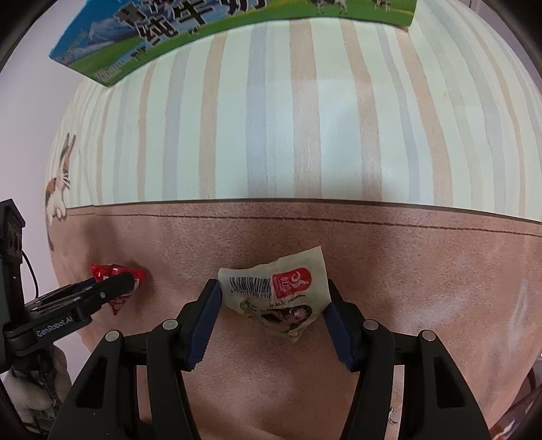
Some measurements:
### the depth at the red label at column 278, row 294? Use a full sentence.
The red label at column 278, row 294 lies at roughly 9.7 centimetres from the camera.

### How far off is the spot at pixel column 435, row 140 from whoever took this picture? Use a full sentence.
The photo places the spot at pixel column 435, row 140 at a depth of 8.7 centimetres.

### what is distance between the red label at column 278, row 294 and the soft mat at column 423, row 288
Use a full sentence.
Measured point to point, the red label at column 278, row 294 and the soft mat at column 423, row 288 are 9.2 centimetres apart.

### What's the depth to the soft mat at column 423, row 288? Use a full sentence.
The depth of the soft mat at column 423, row 288 is 10.0 centimetres.

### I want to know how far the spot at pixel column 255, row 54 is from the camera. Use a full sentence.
Looking through the camera, the spot at pixel column 255, row 54 is about 11.2 centimetres away.

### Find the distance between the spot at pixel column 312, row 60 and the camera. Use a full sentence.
The depth at the spot at pixel column 312, row 60 is 10.3 centimetres.

